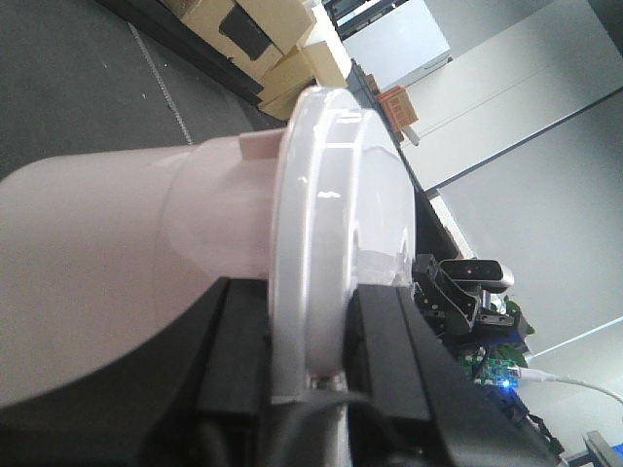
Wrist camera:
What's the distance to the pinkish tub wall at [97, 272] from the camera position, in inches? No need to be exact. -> It's about 6in away.
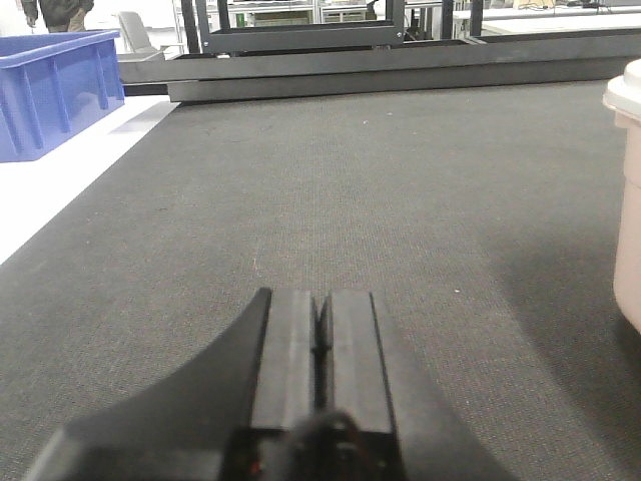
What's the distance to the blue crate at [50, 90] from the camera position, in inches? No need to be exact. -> It's about 32in away.
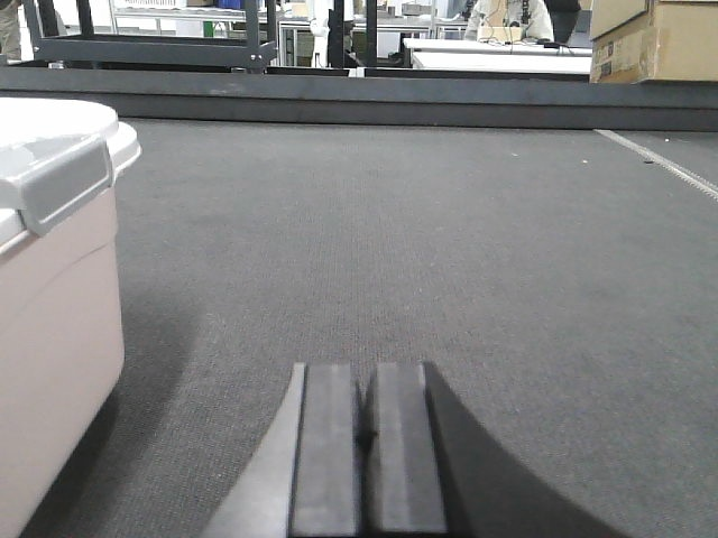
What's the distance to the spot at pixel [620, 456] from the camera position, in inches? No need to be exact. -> It's about 11in away.
